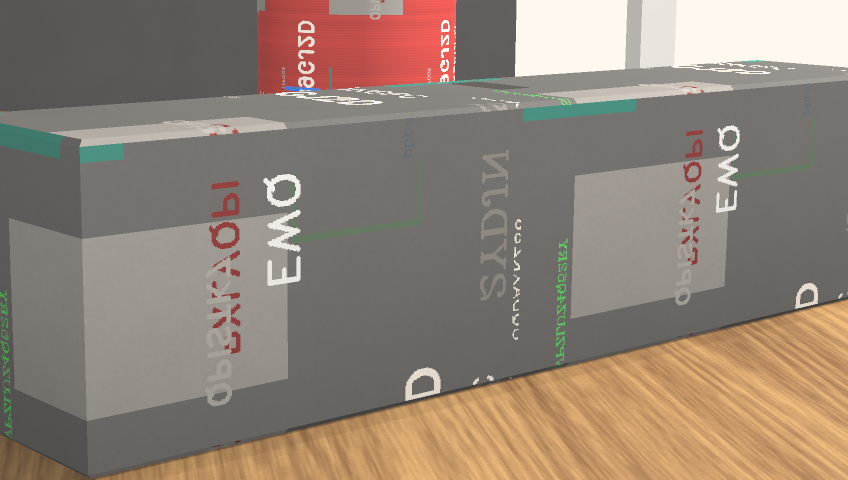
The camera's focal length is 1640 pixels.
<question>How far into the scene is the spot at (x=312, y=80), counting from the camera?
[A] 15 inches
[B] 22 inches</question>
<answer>[A]</answer>
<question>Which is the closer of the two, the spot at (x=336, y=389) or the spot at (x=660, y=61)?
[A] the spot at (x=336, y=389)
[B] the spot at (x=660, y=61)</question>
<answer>[A]</answer>
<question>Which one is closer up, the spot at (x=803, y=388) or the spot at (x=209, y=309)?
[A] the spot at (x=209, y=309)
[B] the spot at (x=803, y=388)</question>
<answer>[A]</answer>
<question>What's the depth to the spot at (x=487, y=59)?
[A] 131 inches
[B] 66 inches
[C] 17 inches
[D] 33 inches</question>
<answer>[D]</answer>
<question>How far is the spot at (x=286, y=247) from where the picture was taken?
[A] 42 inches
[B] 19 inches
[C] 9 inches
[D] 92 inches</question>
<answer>[C]</answer>
